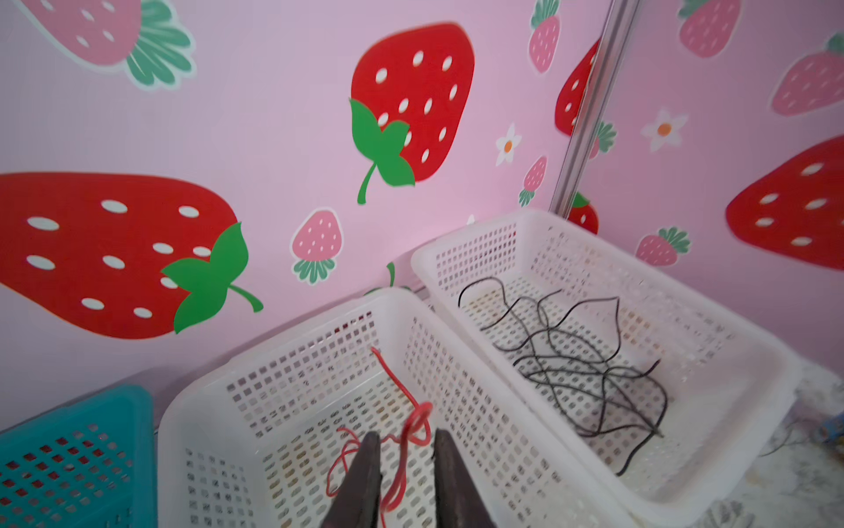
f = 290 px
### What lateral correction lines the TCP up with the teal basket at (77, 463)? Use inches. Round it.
left by 12 in

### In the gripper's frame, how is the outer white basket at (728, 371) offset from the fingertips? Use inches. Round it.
right by 14 in; down by 6 in; forward by 7 in

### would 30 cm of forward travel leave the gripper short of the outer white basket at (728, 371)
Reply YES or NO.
NO

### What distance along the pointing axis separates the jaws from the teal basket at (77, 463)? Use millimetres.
about 114 mm

